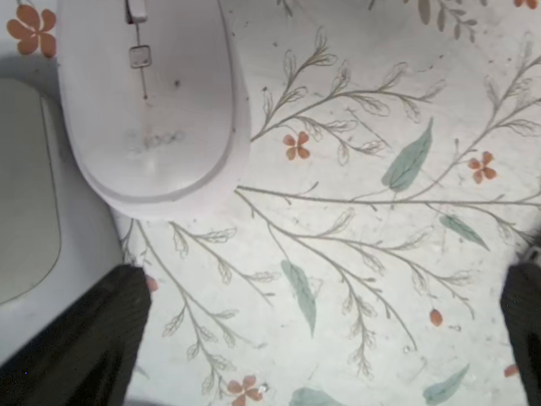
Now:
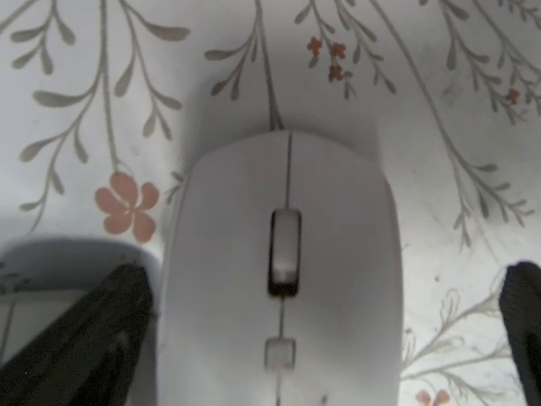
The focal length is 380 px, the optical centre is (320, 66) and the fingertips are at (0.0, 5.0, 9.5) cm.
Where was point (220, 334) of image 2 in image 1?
[97, 52]
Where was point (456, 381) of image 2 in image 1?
[310, 122]
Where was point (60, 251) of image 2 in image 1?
out of view
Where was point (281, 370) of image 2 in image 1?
[142, 66]
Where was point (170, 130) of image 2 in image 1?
out of view
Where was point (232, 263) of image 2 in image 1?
[100, 12]
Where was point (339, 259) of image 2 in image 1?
out of view
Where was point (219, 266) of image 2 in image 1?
[91, 15]
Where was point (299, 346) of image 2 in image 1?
[152, 50]
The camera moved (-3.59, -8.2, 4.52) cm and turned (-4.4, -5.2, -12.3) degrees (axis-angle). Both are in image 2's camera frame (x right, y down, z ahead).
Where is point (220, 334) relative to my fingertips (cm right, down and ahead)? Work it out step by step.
Match in image 1: (97, 52)
Lens distortion: small
Corrected for the turn = (97, 52) rotated by (4.4, 5.2, 12.3) degrees = (150, -18)
Shift in y = -18 - 334 = -352 px
Pixels from centre = -18 - 66 = -84 px
Depth = (focal length * move down - pixels from centre * move ahead) / shift = (380 * (-8.2) - (-84) * 4.52) / (-352) = (-3116 - (-379.68)) / (-352) = -2736.32 / (-352) = 7.8 cm
Right of the camera ~ -2.1 cm
Down from the camera ~ 5.1 cm
From the fingertips = (right, down, depth) - fingertips = (-2.1, 5.1, 7.8) - (0.0, 5.0, 9.5) = (-2.1, 0.1, -1.7) cm
Would closing now pinch that exact spot? maybe
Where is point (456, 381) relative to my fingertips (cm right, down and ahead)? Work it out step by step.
Match in image 1: (310, 122)
Lens distortion: small
Corrected for the turn = (310, 122) rotated by (4.4, 5.2, 12.3) degrees = (336, 93)
Shift in y = 93 - 381 = -288 px
Pixels from centre = 93 - 66 = 27 px
Depth = (focal length * move down - pixels from centre * move ahead) / shift = (380 * (-8.2) - 27 * 4.52) / (-288) = (-3116 - 122.04) / (-288) = -3238.04 / (-288) = 11.2 cm
Right of the camera ~ 4.0 cm
Down from the camera ~ 8.7 cm
From the fingertips = (right, down, depth) - fingertips = (4.0, 8.7, 11.2) - (0.0, 5.0, 9.5) = (4.0, 3.7, 1.7) cm
Would closing now pinch that exact spot? no
